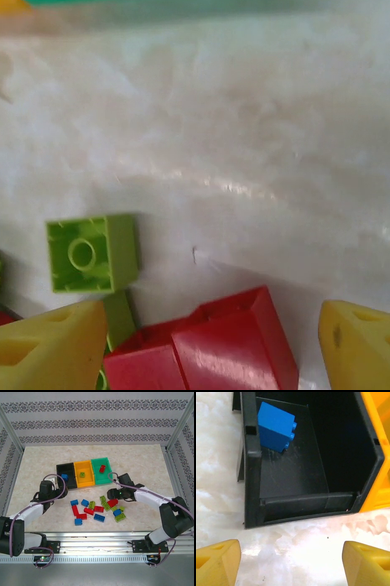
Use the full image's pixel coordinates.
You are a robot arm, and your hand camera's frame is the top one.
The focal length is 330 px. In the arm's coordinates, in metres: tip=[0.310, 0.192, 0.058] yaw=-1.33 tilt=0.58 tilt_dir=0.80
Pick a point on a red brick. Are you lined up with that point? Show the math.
Red brick: at (219, 356)
Where the gripper would land: (249, 280)
Offset right in the picture: about -0.004 m
Offset up in the picture: about -0.019 m
Picture right, in the arm's axes = (cos(yaw), sin(yaw)) = (cos(-1.33), sin(-1.33)) = (0.238, -0.971)
Picture up, in the arm's axes = (-sin(yaw), cos(yaw)) = (0.971, 0.238)
Move = offset right * picture right + offset up * picture up = -0.004 * (0.238, -0.971) + (-0.019) * (0.971, 0.238) = (-0.019, -0.001) m
Target = tip + move = (0.310, 0.192) + (-0.019, -0.001) = (0.291, 0.191) m
Length of the move = sqrt((-0.019)^2 + (-0.001)^2) = 0.019 m
Lined up (within 0.02 m)? 0.019 < 0.02, so yes
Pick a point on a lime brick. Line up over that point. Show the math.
Lime brick: at (94, 252)
Where the gripper would land: (249, 280)
Offset right in the picture: about -0.060 m
Offset up in the picture: about 0.012 m
Picture right, in the arm's axes = (cos(yaw), sin(yaw)) = (cos(-1.33), sin(-1.33)) = (0.238, -0.971)
Picture up, in the arm's axes = (-sin(yaw), cos(yaw)) = (0.971, 0.238)
Move = offset right * picture right + offset up * picture up = -0.060 * (0.238, -0.971) + 0.012 * (0.971, 0.238) = (-0.003, 0.061) m
Target = tip + move = (0.310, 0.192) + (-0.003, 0.061) = (0.307, 0.253) m
Length of the move = sqrt((-0.003)^2 + 0.061^2) = 0.061 m
Lined up to begin with (within 0.02 m)? 0.061 >= 0.02, so no
